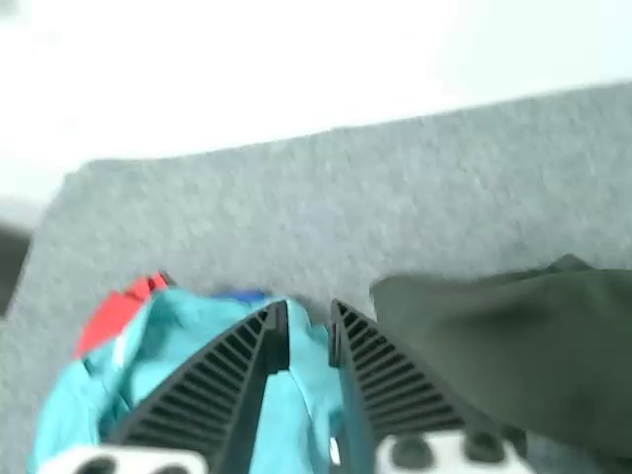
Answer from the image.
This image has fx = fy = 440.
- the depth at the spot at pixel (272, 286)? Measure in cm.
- 43.3 centimeters
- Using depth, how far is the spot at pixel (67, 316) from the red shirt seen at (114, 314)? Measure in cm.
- 9.2 centimeters
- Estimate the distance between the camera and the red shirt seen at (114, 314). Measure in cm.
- 42.6 centimeters
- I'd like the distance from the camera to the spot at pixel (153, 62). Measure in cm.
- 46.9 centimeters
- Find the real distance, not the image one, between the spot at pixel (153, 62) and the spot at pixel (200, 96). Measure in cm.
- 5.7 centimeters
